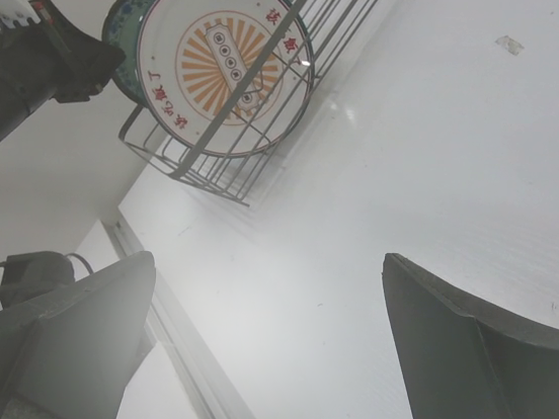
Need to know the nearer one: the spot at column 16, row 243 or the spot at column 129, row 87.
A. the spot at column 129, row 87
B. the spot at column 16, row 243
A. the spot at column 129, row 87
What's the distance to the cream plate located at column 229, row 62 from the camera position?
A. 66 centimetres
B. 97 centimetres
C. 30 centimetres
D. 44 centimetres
D. 44 centimetres
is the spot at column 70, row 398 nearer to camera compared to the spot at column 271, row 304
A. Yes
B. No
A. Yes
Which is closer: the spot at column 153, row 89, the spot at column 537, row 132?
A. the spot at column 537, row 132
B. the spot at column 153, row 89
A. the spot at column 537, row 132
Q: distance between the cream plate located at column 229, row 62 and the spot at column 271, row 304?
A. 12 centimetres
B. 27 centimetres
B. 27 centimetres
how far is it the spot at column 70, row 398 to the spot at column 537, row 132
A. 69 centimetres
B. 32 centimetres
B. 32 centimetres
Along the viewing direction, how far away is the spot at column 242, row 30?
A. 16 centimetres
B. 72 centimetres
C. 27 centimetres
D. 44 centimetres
D. 44 centimetres
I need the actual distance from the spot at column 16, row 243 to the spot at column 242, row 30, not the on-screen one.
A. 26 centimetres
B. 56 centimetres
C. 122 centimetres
B. 56 centimetres
